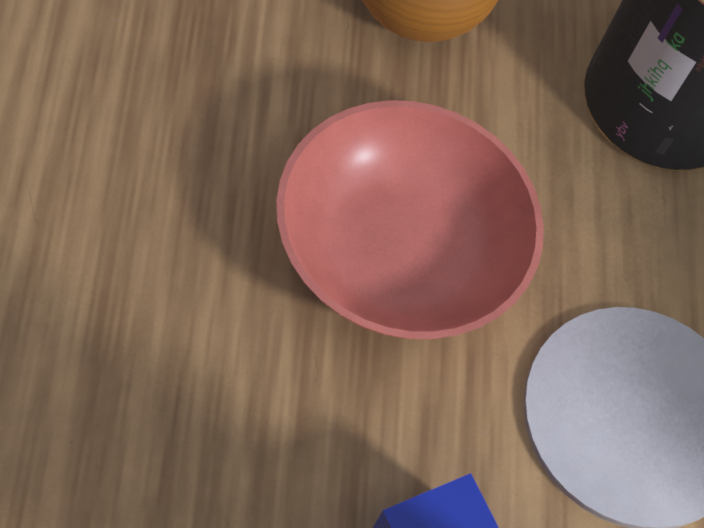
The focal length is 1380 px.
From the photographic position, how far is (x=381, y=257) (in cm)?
56.0

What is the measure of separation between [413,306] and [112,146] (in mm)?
140

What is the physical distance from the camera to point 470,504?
0.485 metres

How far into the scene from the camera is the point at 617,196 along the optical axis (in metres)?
0.597

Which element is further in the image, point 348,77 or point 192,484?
point 348,77

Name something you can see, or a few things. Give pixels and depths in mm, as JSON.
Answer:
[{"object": "bowl", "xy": [410, 219], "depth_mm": 571}]

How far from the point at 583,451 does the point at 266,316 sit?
0.134 metres

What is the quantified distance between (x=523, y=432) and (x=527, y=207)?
9.0 centimetres

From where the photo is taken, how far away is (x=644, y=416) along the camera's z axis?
1.793 ft

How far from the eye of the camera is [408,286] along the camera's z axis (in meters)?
0.556

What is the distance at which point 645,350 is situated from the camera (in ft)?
1.837

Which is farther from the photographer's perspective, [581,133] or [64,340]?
[581,133]

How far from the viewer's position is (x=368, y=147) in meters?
0.572

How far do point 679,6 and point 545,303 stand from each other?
0.425 ft

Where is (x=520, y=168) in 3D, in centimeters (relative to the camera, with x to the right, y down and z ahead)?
(6.8, -3.9, 56.2)

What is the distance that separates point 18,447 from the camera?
50.6cm

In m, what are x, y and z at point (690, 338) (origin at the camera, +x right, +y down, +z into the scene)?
(0.138, 0.030, 0.566)
